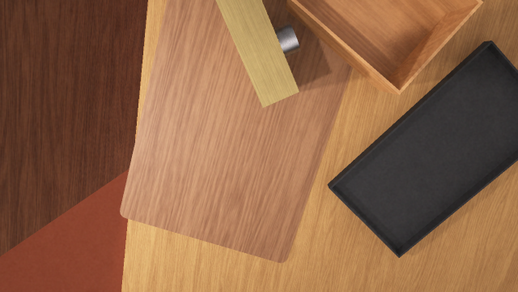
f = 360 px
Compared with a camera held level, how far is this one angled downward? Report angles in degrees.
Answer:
78
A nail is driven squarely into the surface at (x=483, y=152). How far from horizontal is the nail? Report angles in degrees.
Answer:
90
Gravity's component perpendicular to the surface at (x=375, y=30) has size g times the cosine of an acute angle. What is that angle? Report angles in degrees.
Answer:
0
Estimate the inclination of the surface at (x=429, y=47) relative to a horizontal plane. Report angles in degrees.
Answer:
90
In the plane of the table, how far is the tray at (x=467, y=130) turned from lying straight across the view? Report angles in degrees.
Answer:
45
